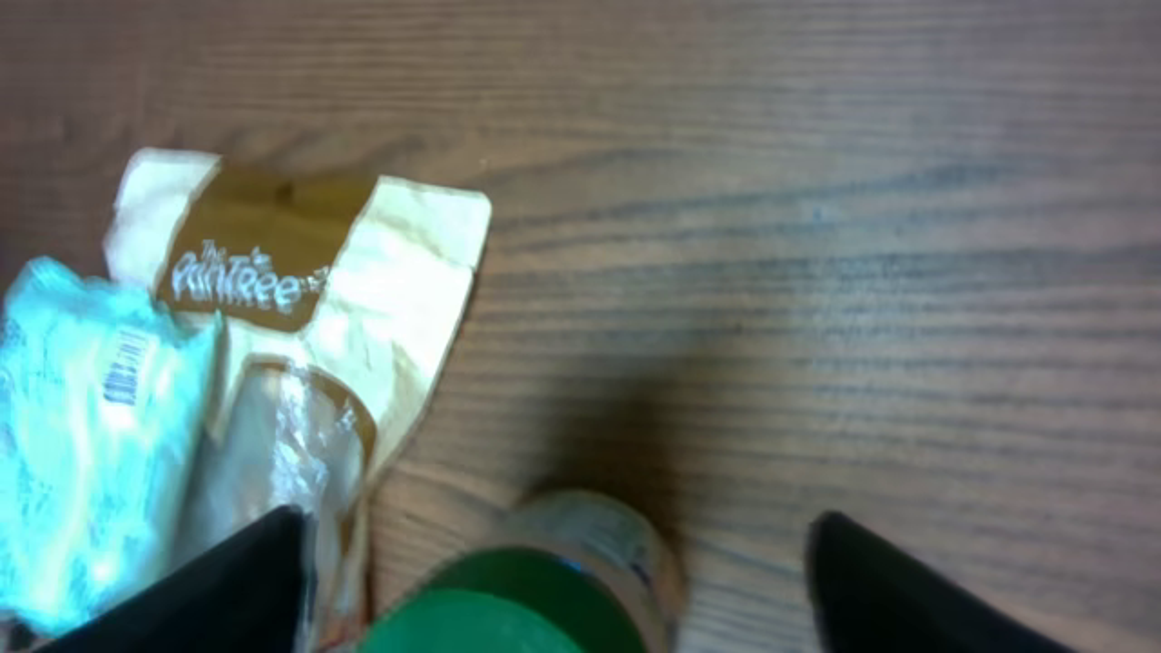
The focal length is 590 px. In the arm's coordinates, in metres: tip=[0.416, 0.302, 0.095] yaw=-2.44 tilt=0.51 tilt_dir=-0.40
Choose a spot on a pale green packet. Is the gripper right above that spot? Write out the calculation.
Pale green packet: at (106, 369)
Going straight down, the gripper lands at: (652, 439)
Error right in the image ≈ -0.171 m
Error up in the image ≈ 0.022 m
Image right, in the arm's axes = (cos(yaw), sin(yaw)) = (cos(-2.44), sin(-2.44)) = (-0.764, -0.645)
Image up, in the arm's axes = (-sin(yaw), cos(yaw)) = (0.645, -0.764)
Move = error right × image right + error up × image up = -0.171 × (-0.764, -0.645) + 0.022 × (0.645, -0.764) = (0.145, 0.093) m
New position = tip + move = (0.416, 0.302) + (0.145, 0.093) = (0.561, 0.395) m
Length of the move = √(0.145² + 0.093²) = 0.172 m
Lined up (within 0.02 m)? 0.172 ≥ 0.02, so no
